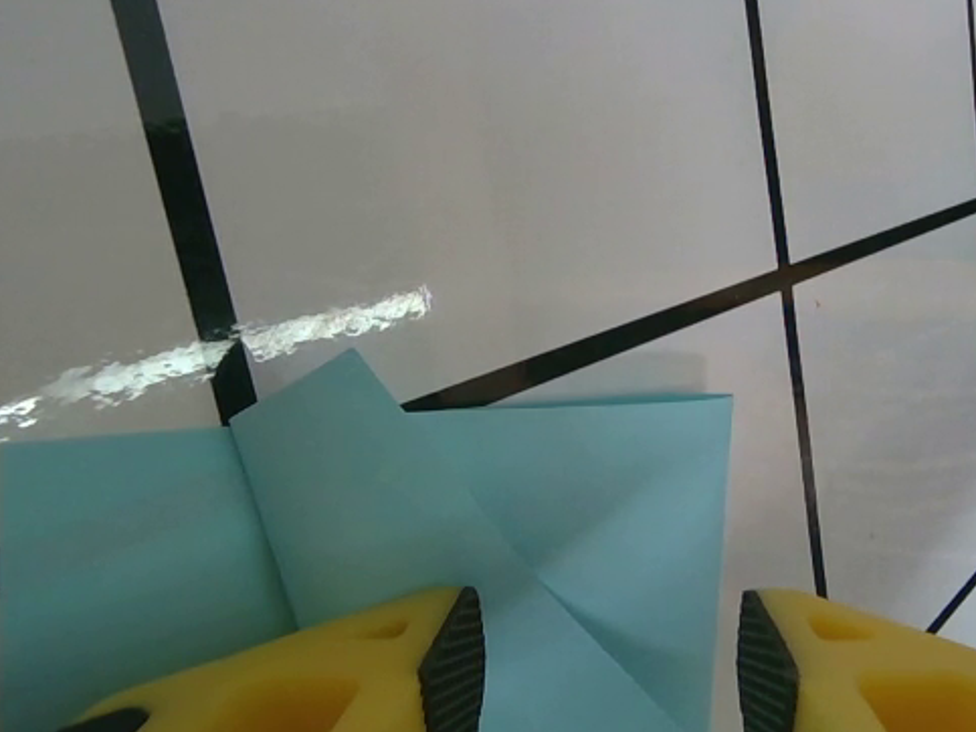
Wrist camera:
Along the gripper frame's vertical axis, how far is the creased paper seen at column 562, row 490 from where the gripper points?
0.1 inches up
How far must the jaws travel forward to reach the level of the creased paper seen at column 562, row 490?
0.8 inches
